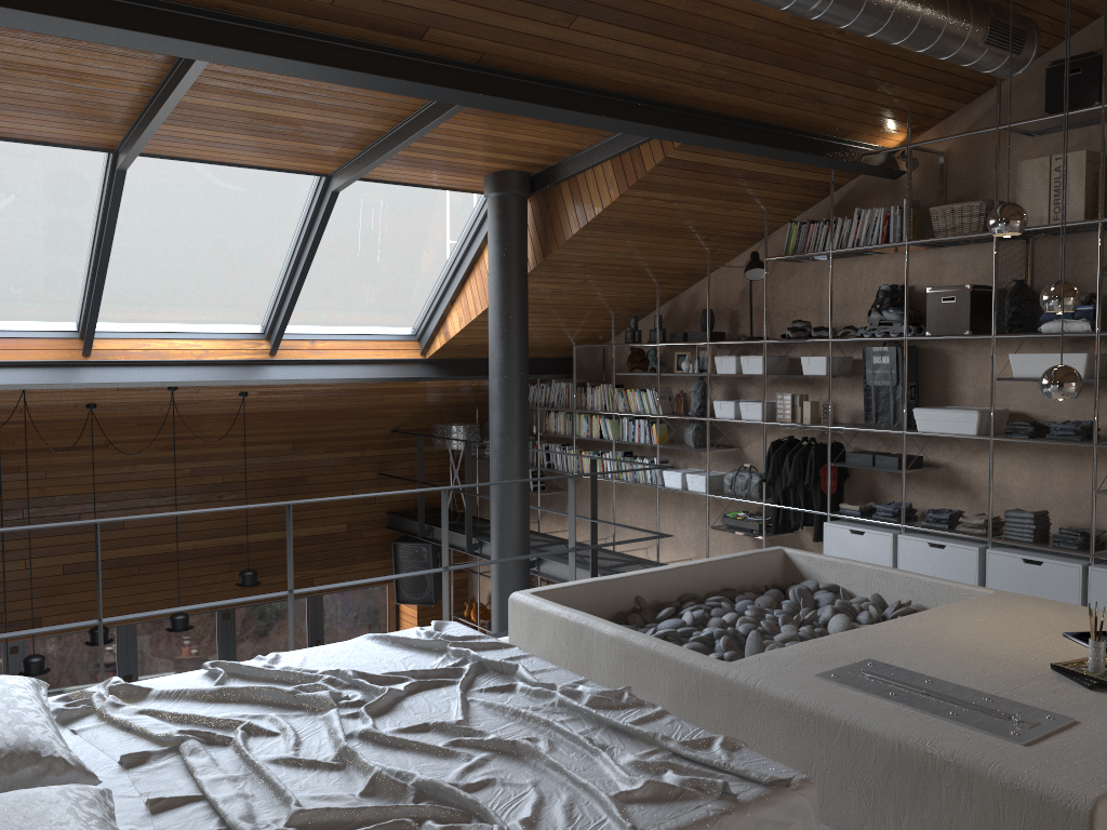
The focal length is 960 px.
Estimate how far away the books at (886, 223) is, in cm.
609.0
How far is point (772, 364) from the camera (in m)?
6.921
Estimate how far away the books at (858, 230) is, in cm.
628.0
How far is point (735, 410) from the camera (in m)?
7.153
